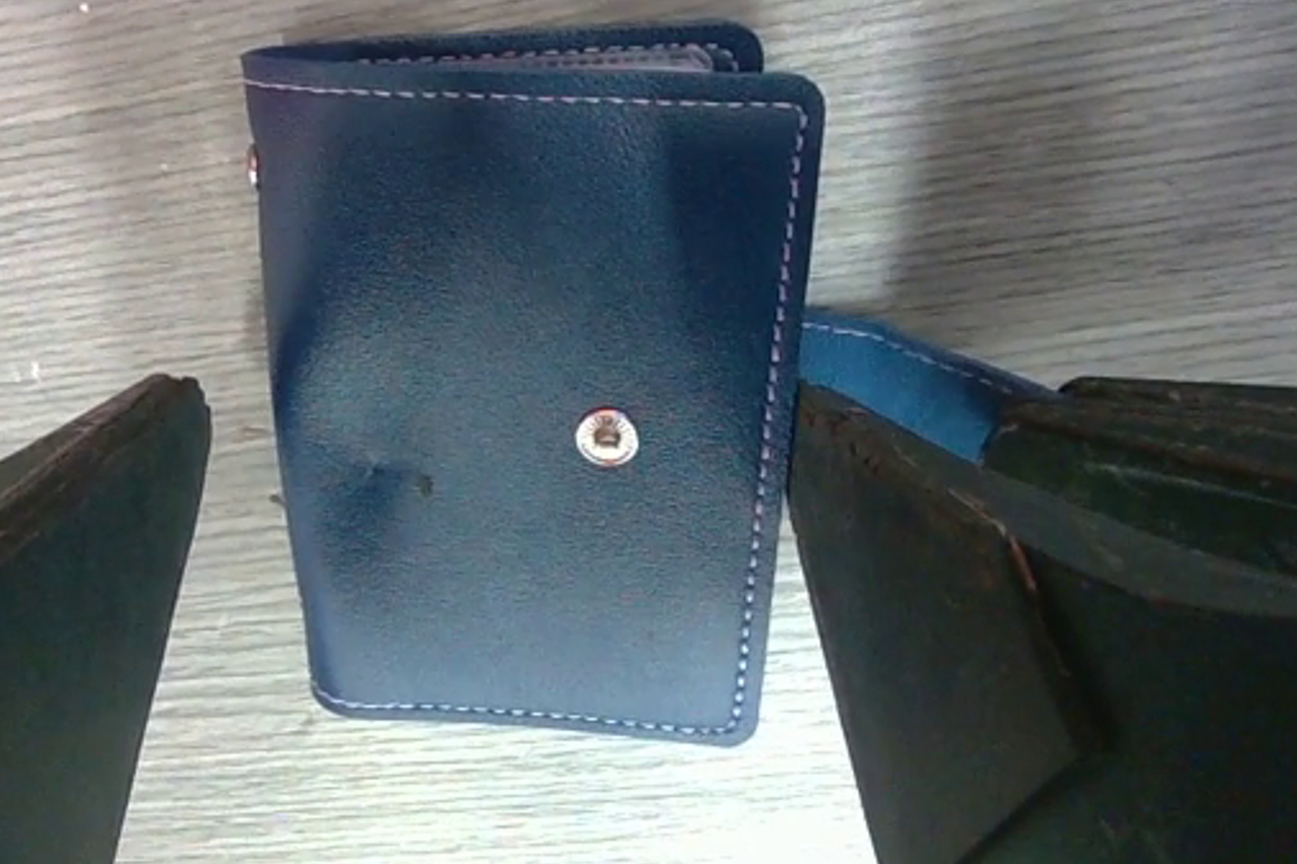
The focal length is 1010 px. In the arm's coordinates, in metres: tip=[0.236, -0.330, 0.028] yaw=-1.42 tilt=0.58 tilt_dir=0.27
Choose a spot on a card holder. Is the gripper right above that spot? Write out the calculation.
Card holder: pixel (539, 234)
Spot straight below the gripper: (492, 408)
Gap right in the image ≈ 0.007 m
Gap up in the image ≈ 0.028 m
Image right, in the arm's axes = (cos(yaw), sin(yaw)) = (cos(-1.42), sin(-1.42)) = (0.150, -0.989)
Image up, in the arm's axes = (-sin(yaw), cos(yaw)) = (0.989, 0.150)
Move = gap right × image right + gap up × image up = 0.007 × (0.150, -0.989) + 0.028 × (0.989, 0.150) = (0.029, -0.003) m
Goal = tip + move = (0.236, -0.330) + (0.029, -0.003) = (0.265, -0.333) m
Length of the move = √(0.029² + (-0.003)²) = 0.029 m
Lined up (within 0.02 m)? 0.029 ≥ 0.02, so no
